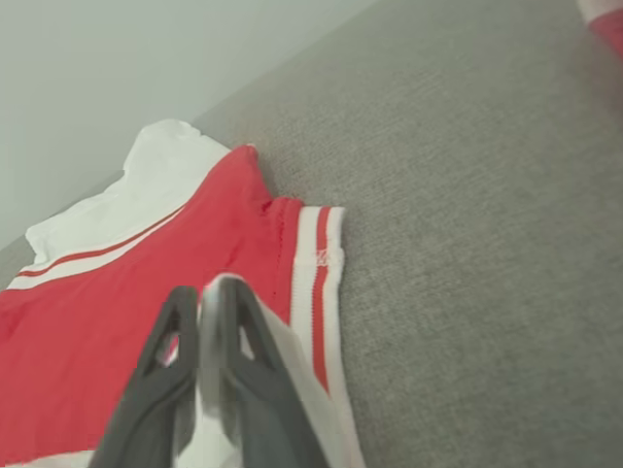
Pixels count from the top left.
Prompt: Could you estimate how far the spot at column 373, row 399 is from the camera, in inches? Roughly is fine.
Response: 5 in

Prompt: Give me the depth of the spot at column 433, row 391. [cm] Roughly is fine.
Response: 13 cm

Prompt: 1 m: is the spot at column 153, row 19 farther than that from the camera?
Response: No

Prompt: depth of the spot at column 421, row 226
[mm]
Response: 171 mm

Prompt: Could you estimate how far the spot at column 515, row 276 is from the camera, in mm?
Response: 143 mm

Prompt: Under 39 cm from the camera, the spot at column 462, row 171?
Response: Yes

